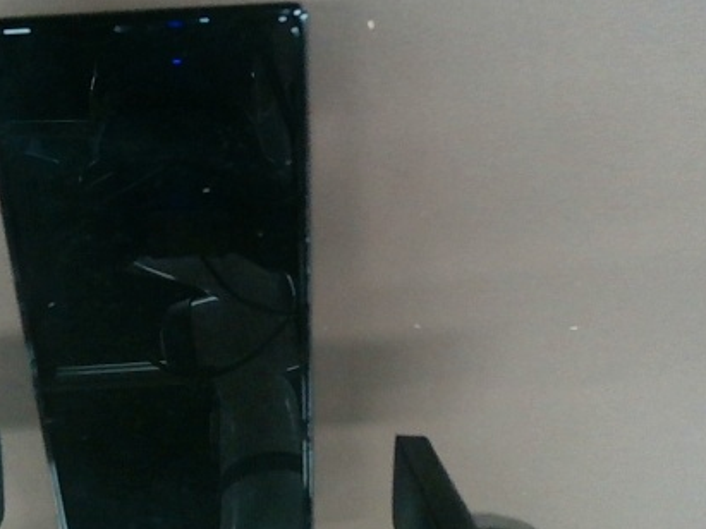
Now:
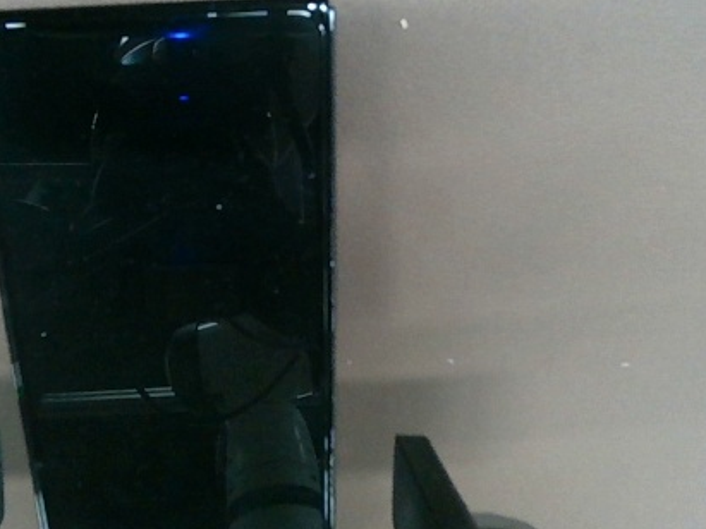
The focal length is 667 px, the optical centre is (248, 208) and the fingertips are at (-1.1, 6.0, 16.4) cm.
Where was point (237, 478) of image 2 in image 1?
[231, 446]
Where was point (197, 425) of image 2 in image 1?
[192, 393]
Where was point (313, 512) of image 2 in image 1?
[299, 477]
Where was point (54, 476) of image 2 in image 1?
[62, 431]
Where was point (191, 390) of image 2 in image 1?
[185, 362]
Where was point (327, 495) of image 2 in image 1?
[305, 450]
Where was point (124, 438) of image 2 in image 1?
[124, 396]
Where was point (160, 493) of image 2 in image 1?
[157, 445]
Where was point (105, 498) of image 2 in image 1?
[108, 449]
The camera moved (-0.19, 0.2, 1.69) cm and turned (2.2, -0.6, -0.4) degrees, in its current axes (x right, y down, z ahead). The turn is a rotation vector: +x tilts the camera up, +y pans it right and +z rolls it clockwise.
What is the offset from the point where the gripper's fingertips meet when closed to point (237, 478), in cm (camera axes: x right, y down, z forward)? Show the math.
Match in image 1: (231, 446)
Lens distortion: small
Corrected for the turn = (231, 446) rotated by (-2.2, 0.6, 0.4) degrees = (236, 475)
Shift in y = 475 - 478 = -3 px, too small to triangulate
Depth ~ 15.5 cm
Right of the camera = (x - centre x) * depth / focal length = (237 - 248) * 15.5 / 667 = -0.3 cm
Down from the camera = (y - centre y) * depth / focal length = (478 - 208) * 15.5 / 667 = 6.3 cm
From the fingertips = (right, down, depth) - fingertips = (-0.3, 6.3, 15.5) - (-1.1, 6.0, 16.4) = (0.8, 0.3, -0.9) cm
Between the fingers? yes
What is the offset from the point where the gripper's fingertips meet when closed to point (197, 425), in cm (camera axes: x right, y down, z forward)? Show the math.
Match in image 1: (192, 393)
Lens distortion: small
Corrected for the turn = (192, 393) rotated by (-2.2, 0.6, 0.4) degrees = (197, 420)
Shift in y = 420 - 425 = -5 px, too small to triangulate
Depth ~ 15.0 cm
Right of the camera = (x - centre x) * depth / focal length = (197 - 248) * 15.0 / 667 = -1.1 cm
Down from the camera = (y - centre y) * depth / focal length = (425 - 208) * 15.0 / 667 = 4.9 cm
From the fingertips = (right, down, depth) - fingertips = (-1.1, 4.9, 15.0) - (-1.1, 6.0, 16.4) = (0.0, -1.1, -1.4) cm
Between the fingers? maybe
